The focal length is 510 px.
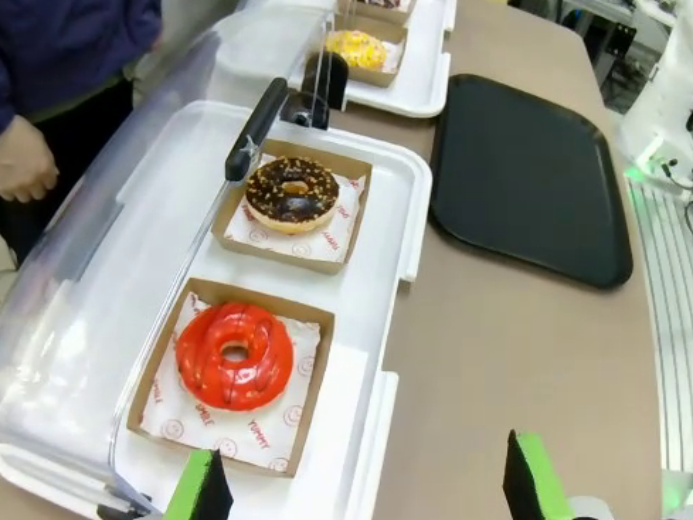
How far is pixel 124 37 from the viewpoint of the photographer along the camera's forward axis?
2.018 feet

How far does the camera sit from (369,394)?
0.401 metres

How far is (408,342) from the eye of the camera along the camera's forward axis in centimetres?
46.0

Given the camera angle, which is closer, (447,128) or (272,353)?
(272,353)

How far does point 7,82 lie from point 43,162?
0.128 metres

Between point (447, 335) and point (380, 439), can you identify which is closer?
point (380, 439)

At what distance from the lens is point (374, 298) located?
474 mm

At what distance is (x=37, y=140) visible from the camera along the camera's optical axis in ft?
1.876

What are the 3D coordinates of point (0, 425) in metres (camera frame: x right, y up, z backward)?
(-0.179, -0.083, -0.213)

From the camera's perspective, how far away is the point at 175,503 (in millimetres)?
106

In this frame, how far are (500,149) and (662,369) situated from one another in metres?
0.403

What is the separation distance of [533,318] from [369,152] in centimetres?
25.5

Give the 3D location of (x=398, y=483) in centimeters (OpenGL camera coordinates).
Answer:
(4.3, -17.7, -37.9)

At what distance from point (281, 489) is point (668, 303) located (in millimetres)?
699

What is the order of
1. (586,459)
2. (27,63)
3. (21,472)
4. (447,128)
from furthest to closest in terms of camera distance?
(447,128) > (27,63) > (586,459) > (21,472)

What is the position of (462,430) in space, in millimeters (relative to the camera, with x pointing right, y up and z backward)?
(101, -144, -415)

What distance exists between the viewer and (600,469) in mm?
409

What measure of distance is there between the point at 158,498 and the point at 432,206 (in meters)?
0.398

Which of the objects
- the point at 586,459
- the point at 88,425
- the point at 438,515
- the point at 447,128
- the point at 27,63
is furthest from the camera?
the point at 447,128

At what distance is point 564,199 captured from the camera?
620mm

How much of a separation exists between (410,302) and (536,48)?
0.668m

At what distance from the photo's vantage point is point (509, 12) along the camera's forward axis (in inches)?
38.19

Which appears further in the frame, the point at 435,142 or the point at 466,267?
the point at 435,142
